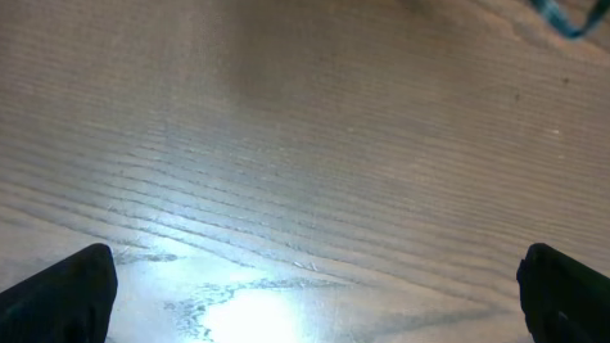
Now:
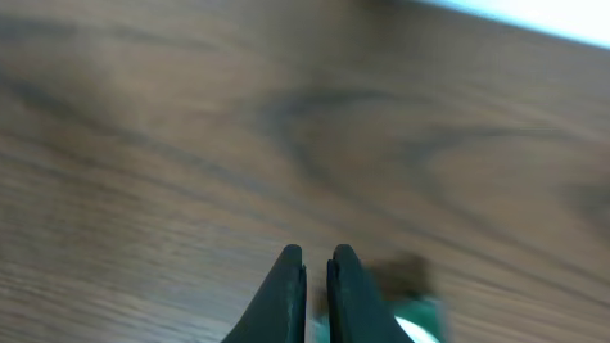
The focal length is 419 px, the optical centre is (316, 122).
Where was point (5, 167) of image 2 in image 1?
out of view
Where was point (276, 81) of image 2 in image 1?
out of view
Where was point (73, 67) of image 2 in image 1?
out of view
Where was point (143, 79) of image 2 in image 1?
out of view
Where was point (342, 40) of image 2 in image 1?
out of view
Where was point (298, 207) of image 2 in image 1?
out of view
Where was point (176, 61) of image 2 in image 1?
out of view
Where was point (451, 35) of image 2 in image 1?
out of view
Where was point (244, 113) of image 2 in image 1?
out of view
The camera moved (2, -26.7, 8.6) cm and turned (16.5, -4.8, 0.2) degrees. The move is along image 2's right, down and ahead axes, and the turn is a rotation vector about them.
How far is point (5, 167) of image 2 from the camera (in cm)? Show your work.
In image 1: out of view, so can't triangulate
Depth by eye ≈ 23.8 cm
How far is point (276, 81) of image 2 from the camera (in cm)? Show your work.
In image 1: out of view, so can't triangulate
Depth by eye ≈ 26.0 cm
